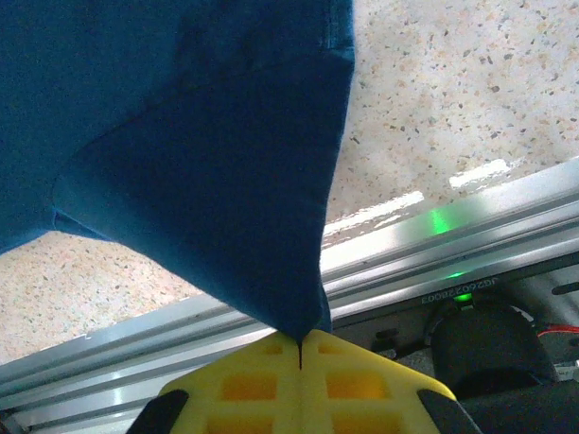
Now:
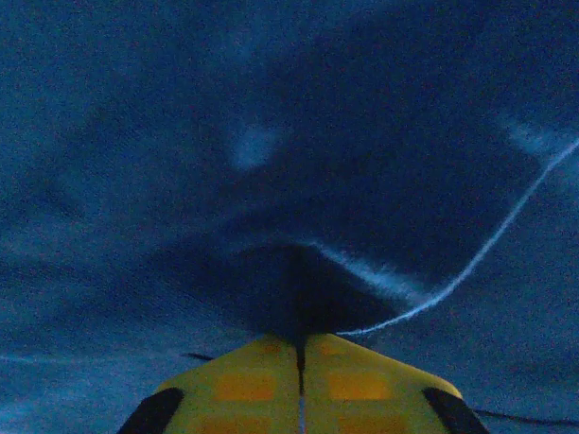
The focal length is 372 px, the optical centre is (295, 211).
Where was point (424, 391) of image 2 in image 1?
on the gripper
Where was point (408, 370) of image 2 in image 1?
on the gripper
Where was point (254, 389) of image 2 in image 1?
on the gripper
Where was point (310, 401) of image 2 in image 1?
on the gripper
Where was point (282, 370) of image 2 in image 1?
on the gripper
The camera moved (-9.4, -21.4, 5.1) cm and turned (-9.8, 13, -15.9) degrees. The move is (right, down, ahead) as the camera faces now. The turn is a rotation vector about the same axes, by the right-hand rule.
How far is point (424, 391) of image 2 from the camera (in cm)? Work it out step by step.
Same point in image 1: it moves with the camera, so can't triangulate
Depth ≈ 6.2 cm
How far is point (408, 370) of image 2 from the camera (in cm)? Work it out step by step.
Same point in image 1: it moves with the camera, so can't triangulate
Depth ≈ 6.9 cm
